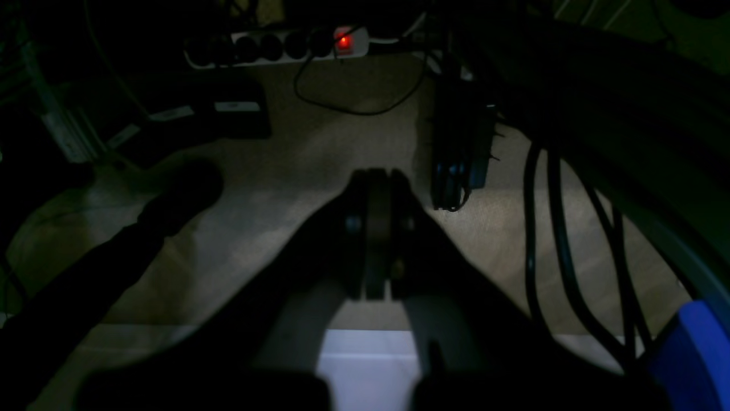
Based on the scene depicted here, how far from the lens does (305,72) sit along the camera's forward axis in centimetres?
48.0

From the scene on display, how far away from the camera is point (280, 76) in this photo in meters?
0.481

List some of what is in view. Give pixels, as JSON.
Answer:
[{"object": "power strip", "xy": [279, 45]}]
